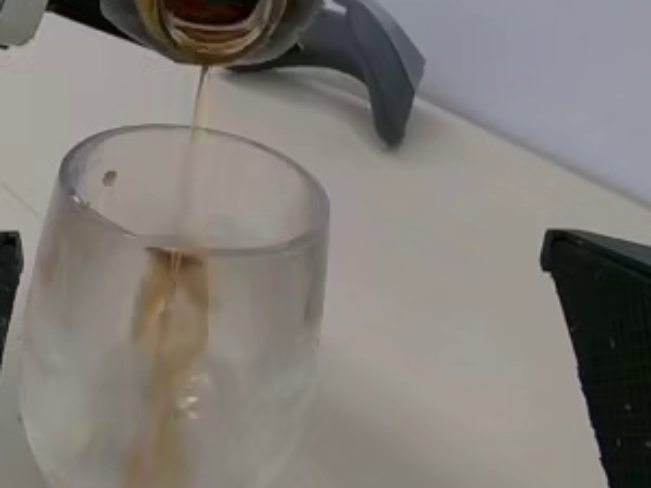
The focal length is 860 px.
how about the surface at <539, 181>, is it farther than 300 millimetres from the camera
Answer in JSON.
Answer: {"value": true}
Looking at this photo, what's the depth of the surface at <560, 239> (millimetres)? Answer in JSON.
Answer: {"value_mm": 104}
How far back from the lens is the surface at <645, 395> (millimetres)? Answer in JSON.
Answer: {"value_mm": 87}
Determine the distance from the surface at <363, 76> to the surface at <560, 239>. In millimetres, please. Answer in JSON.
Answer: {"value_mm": 561}
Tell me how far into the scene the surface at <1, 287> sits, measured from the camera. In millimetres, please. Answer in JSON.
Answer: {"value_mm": 91}
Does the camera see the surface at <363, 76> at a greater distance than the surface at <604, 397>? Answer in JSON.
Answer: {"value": true}
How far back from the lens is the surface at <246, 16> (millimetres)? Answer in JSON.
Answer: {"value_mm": 156}
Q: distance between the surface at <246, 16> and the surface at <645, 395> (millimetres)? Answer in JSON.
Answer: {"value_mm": 99}
